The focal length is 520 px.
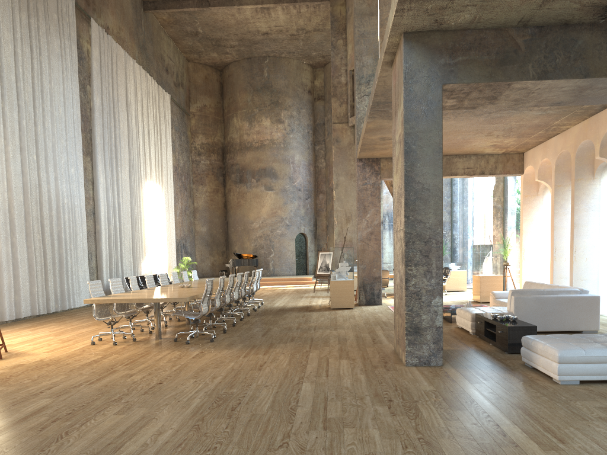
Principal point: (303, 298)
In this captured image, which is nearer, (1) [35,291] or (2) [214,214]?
(1) [35,291]

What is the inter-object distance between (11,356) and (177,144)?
19327 mm

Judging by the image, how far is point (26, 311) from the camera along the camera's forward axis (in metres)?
12.1

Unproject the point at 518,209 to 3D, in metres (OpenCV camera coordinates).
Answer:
(11.94, -4.91, 28.87)

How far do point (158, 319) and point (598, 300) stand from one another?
7178mm

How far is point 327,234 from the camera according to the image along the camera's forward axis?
29.0 meters

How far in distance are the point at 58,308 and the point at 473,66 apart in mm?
11590

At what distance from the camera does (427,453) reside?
349 centimetres

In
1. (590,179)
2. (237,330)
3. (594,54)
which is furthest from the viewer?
(590,179)

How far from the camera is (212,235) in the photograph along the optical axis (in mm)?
28264

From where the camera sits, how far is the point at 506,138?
455 inches

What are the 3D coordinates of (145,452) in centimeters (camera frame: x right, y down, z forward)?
(-110, 108, 363)

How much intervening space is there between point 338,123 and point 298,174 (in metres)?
7.31

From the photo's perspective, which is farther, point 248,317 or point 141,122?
point 141,122

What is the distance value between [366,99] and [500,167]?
3.88 meters

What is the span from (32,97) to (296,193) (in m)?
16.1

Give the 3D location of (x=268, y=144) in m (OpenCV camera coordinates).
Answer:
(-1.82, -7.91, 26.91)

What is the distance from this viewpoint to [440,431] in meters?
3.92

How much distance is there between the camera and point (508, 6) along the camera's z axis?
5.35 m

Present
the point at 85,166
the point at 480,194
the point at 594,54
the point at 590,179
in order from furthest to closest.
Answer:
1. the point at 480,194
2. the point at 85,166
3. the point at 590,179
4. the point at 594,54

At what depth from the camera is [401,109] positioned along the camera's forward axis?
6.13m

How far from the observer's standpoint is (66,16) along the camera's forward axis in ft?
46.6

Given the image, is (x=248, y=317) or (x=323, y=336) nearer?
(x=323, y=336)
